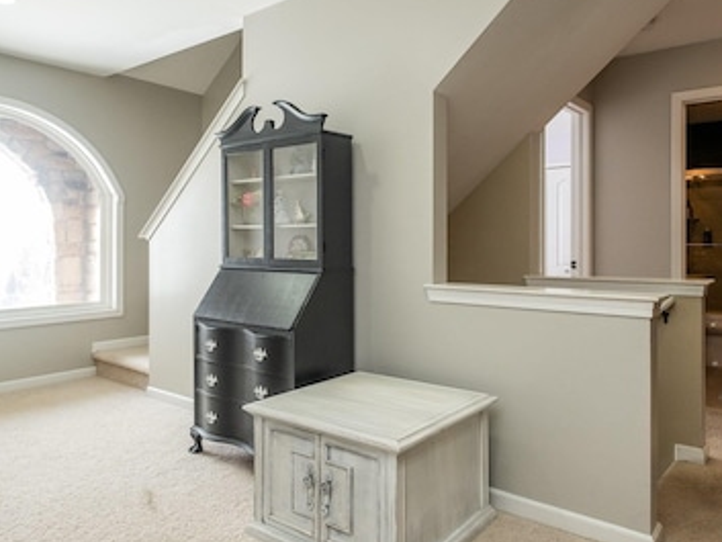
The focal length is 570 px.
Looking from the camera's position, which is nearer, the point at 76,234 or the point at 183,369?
the point at 183,369

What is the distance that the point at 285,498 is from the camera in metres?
2.22

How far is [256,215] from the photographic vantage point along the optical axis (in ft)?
10.4

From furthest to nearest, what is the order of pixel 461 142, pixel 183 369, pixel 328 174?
pixel 183 369 > pixel 461 142 > pixel 328 174

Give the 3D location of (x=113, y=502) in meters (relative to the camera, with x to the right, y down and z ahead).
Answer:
(-1.08, 1.00, 2.54)

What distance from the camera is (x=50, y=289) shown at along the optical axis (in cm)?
473

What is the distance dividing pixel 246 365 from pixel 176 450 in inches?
28.4

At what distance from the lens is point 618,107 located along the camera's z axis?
429 cm

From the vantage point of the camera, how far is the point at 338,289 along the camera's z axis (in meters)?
2.86

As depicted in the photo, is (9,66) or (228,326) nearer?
(228,326)

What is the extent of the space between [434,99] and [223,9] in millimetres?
1614

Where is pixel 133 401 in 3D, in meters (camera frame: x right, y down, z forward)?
(-1.59, 0.91, 4.04)

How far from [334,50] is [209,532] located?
2.38m

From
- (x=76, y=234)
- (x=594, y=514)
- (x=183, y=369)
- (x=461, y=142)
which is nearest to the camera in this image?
(x=594, y=514)

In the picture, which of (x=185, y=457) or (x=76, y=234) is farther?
(x=76, y=234)

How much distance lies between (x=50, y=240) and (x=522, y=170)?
381 centimetres

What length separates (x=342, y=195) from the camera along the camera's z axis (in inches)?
113

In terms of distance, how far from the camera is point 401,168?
2781 millimetres

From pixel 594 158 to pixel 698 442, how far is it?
2.27 metres

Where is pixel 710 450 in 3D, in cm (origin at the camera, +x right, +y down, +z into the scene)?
(187, 95, 312)

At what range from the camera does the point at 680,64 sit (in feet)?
13.2

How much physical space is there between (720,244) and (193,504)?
16.2 feet

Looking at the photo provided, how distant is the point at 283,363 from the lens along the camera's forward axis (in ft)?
8.79
